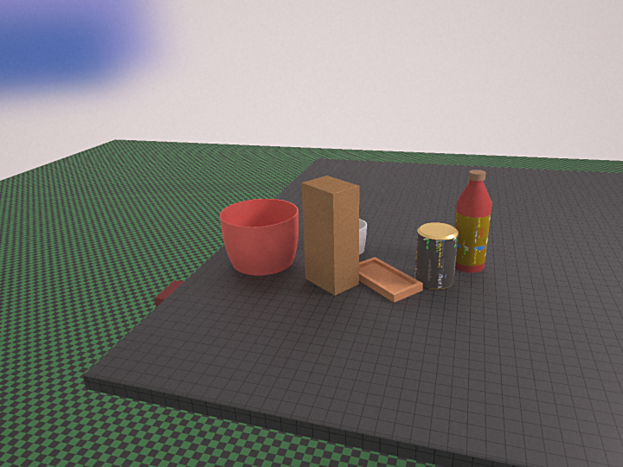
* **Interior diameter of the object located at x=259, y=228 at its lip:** 157 mm
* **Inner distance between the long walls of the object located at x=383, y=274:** 57 mm
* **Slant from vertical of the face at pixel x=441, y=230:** 90 deg
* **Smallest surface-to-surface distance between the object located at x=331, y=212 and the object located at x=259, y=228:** 46 mm
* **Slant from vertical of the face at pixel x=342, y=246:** 0 deg
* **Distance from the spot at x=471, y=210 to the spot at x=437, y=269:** 134 mm
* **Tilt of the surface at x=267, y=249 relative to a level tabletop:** 85 deg
